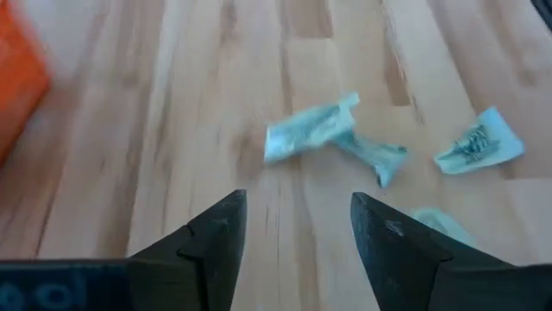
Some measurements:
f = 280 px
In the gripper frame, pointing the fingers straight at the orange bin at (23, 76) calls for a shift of 16.2 centimeters left and 4.5 centimeters up.
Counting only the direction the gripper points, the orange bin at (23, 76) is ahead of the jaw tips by 7.5 centimeters.
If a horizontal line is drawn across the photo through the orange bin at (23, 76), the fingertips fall below it.
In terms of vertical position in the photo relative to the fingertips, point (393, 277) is further down.
